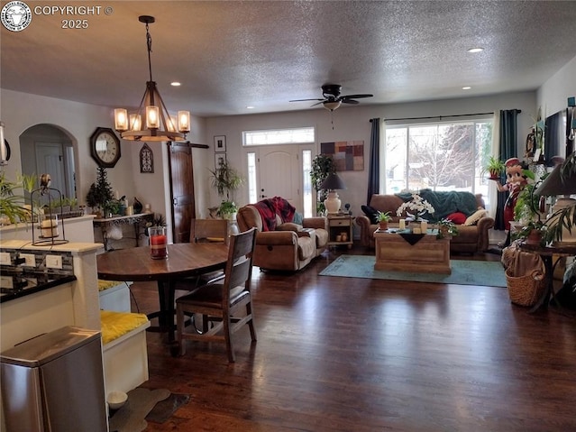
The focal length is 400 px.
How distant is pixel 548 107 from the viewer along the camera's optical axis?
18.0 ft

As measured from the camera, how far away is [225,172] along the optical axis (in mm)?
8197

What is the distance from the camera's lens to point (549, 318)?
11.5 ft

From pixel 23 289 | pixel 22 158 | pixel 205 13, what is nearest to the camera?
pixel 23 289

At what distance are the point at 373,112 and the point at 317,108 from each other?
1.04m

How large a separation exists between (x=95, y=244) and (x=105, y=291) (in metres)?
1.42

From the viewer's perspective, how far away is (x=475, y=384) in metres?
2.49

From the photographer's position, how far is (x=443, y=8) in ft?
9.50

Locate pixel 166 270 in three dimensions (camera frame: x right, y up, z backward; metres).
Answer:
(-0.80, -0.36, -2.64)

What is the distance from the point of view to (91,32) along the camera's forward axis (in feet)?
10.2

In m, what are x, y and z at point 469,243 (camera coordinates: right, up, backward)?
(2.81, -0.43, -6.20)

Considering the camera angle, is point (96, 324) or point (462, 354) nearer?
point (96, 324)

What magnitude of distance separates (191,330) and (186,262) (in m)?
0.97

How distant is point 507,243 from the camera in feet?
19.5

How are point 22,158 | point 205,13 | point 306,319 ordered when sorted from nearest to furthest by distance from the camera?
1. point 205,13
2. point 306,319
3. point 22,158

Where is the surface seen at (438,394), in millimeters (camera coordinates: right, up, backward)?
(900, -1068, -2394)

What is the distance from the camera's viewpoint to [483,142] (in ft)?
22.6

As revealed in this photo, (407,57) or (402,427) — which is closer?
(402,427)

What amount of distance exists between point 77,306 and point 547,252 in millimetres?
3648

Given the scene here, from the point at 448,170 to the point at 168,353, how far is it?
5.85 m

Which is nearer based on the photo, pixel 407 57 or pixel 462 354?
pixel 462 354

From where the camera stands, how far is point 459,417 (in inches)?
85.5

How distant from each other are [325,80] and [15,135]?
3.96 m
